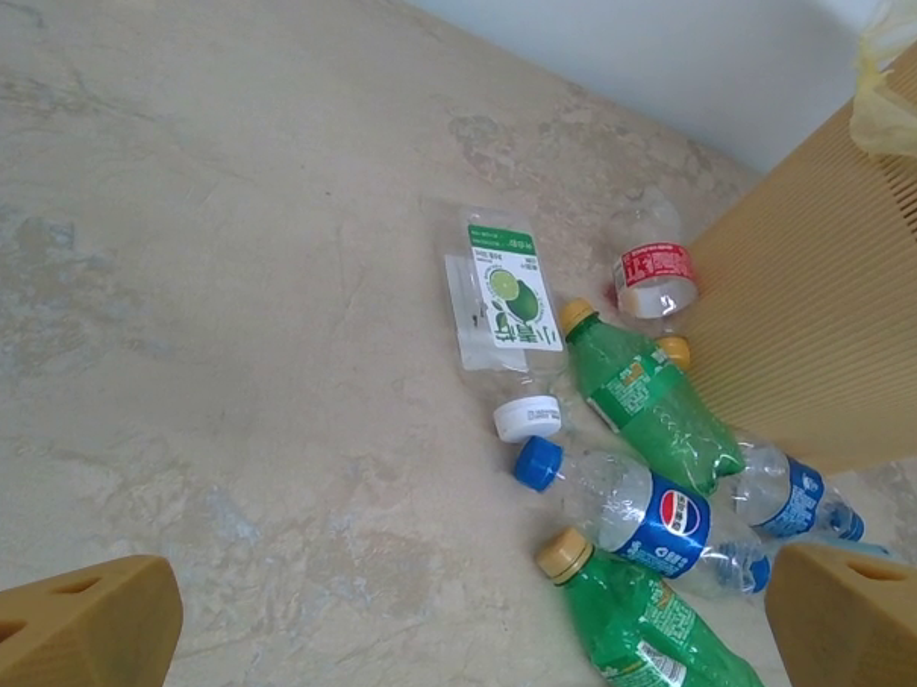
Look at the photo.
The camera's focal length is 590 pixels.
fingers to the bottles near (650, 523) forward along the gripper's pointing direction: 8 inches.
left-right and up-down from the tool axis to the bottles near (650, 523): Right by 4 inches, down by 6 inches.
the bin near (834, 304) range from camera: 14 inches.
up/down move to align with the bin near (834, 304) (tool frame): Down by 2 inches.
